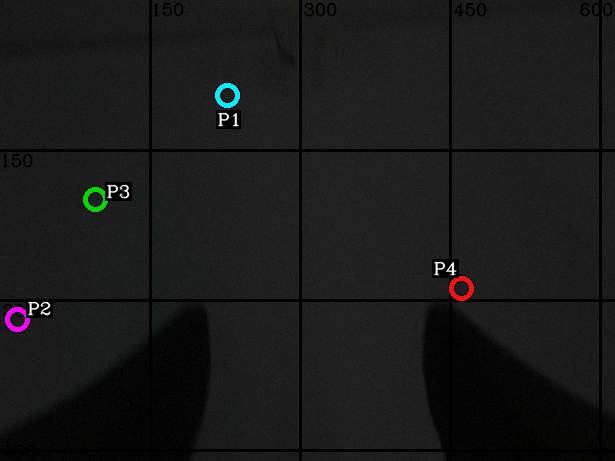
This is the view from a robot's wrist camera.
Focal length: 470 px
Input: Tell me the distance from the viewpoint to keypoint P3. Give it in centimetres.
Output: ~46.6 cm
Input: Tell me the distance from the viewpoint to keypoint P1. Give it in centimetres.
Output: ~56.3 cm
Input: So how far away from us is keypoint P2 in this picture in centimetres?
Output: ~38.7 cm
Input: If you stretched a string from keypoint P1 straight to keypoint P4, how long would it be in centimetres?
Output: ~34.5 cm
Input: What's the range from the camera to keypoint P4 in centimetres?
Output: ~39.7 cm
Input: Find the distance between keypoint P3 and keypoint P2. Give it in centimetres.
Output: ~13.0 cm
